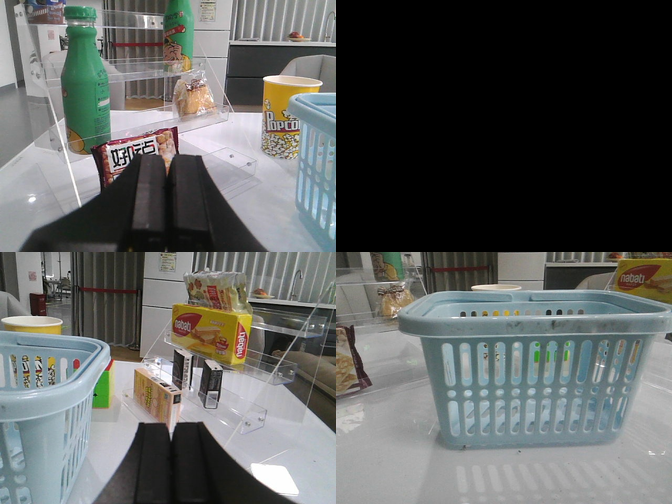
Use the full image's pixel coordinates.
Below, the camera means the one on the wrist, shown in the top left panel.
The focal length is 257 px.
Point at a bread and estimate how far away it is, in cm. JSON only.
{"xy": [193, 100], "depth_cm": 50.3}
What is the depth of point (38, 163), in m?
0.56
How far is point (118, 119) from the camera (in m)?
0.84
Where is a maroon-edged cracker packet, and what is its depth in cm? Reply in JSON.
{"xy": [124, 151], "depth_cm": 36.3}
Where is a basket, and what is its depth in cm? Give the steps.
Position in the image: (315, 158)
Opposite edges: (311, 93), (311, 233)
Size in the image = 233 − 93 = 140 px
Actual size ≈ 20.5 cm
Depth = focal length × actual size / size in the image = 257 × 20.5 / 140 = 37.6 cm
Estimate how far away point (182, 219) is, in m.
0.07
